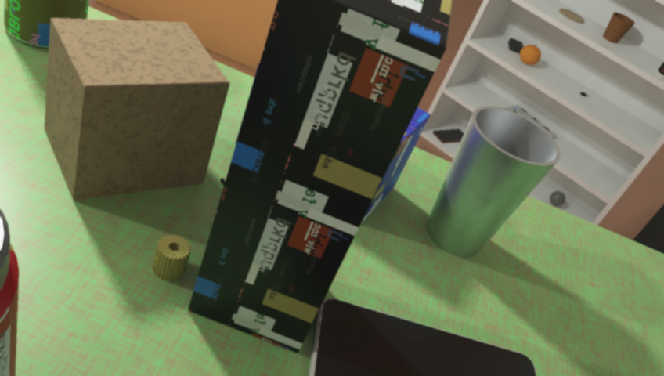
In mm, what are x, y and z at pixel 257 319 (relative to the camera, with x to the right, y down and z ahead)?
(-45, 78, 379)

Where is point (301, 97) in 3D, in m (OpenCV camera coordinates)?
(-0.014, -0.041, 0.288)

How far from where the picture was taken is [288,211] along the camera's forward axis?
0.327 meters

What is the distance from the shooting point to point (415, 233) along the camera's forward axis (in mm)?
518

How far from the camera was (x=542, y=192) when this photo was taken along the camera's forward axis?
2.418 metres

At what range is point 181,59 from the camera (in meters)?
0.427

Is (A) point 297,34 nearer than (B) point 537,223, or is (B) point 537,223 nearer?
(A) point 297,34

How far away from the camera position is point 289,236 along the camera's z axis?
1.105ft

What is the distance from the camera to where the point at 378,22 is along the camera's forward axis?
26.1 centimetres

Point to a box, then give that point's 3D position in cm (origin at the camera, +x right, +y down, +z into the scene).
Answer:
(131, 105), at (-12.5, -5.1, 39.6)

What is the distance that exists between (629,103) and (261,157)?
2166 mm

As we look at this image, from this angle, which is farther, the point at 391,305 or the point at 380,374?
the point at 391,305

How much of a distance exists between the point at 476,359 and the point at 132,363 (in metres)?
0.219

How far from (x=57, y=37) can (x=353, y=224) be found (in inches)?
9.20

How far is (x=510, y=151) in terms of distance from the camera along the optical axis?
1.665 feet

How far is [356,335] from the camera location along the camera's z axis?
40.5cm

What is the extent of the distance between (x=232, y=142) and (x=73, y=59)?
0.551ft

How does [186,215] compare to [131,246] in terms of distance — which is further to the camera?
[186,215]

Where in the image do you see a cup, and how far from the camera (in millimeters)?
[488,178], 458 millimeters
